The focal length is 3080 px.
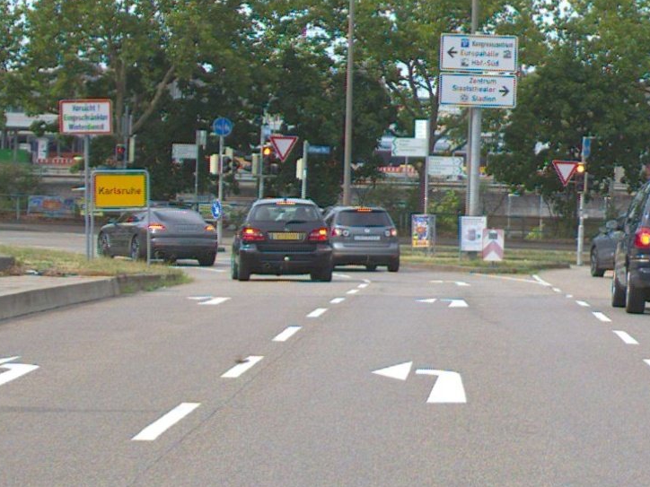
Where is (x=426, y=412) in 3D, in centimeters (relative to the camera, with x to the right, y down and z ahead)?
(62, 104, 1904)

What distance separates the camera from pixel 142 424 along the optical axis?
701 inches

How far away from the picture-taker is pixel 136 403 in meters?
19.4

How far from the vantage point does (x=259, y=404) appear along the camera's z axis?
1952 cm

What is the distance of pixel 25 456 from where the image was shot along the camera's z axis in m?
15.8

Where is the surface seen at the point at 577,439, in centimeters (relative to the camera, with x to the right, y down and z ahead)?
(142, 109, 1724)

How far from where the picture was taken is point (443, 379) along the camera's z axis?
2207 cm

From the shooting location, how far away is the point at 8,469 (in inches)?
595

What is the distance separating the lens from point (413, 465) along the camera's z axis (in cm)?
1551

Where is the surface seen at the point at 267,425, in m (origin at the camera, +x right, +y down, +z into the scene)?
(-0.33, 1.04, 17.83)

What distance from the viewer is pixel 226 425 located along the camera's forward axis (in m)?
17.8

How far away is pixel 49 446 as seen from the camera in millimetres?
16403
